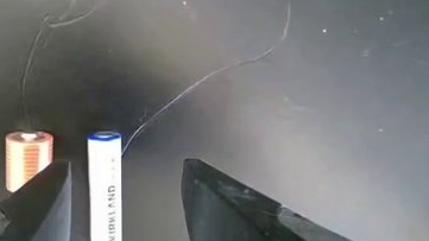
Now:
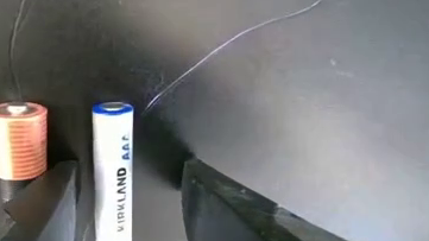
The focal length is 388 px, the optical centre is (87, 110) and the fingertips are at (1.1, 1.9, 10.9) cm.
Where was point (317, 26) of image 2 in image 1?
[270, 69]
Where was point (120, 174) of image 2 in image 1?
[110, 190]
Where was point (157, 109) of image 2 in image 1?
[142, 136]
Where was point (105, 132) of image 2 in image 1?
[97, 155]
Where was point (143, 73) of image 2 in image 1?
[130, 107]
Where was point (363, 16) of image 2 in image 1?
[306, 59]
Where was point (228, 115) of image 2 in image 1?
[201, 140]
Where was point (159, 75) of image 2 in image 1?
[143, 109]
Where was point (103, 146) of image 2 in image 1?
[96, 167]
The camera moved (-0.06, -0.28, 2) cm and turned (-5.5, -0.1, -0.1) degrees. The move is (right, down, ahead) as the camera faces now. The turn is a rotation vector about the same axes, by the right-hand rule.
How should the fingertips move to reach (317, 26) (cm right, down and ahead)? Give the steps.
In image 1: (270, 69)
Lens distortion: small
Without the rotation = (270, 69) rotated by (5.5, 0.1, 0.1) degrees = (274, 31)
Parallax in x = 274 − 317 = -43 px
Pixels from centre = 274 − 87 = 187 px
Depth = (focal length × move right − pixels from centre × move ahead) / parallax = (388 × (-0.06) − 187 × 2) / (-43) = (-23.28 − 374) / (-43) = -397.28 / (-43) = 9.2 cm
Right of the camera = (x − centre x) × depth / focal length = (317 − 87) × 9.2 / 388 = 5.5 cm
Down from the camera = (y − centre y) × depth / focal length = (26 − 110) × 9.2 / 388 = -2.0 cm
Offset = (right, down, depth) − fingertips = (5.5, -2.0, 9.2) − (1.1, 1.9, 10.9) = (4.4, -3.9, -1.7) cm
Would closing now pinch that exact spot? no
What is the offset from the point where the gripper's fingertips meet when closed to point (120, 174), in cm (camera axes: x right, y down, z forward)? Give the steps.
In image 1: (110, 190)
Lens distortion: small
Without the rotation = (110, 190) rotated by (5.5, 0.1, 0.1) degrees = (110, 152)
Parallax in y = 152 − 174 = -22 px
Pixels from centre = 152 − 110 = 42 px
Depth = (focal length × move down − pixels from centre × move ahead) / parallax = (388 × (-0.28) − 42 × 2) / (-22) = (-108.64 − 84) / (-22) = -192.64 / (-22) = 8.8 cm
Right of the camera = (x − centre x) × depth / focal length = (120 − 87) × 8.8 / 388 = 0.7 cm
Down from the camera = (y − centre y) × depth / focal length = (174 − 110) × 8.8 / 388 = 1.5 cm
Offset = (right, down, depth) − fingertips = (0.7, 1.5, 8.8) − (1.1, 1.9, 10.9) = (-0.4, -0.4, -2.1) cm
Would closing now pinch that exact spot? maybe
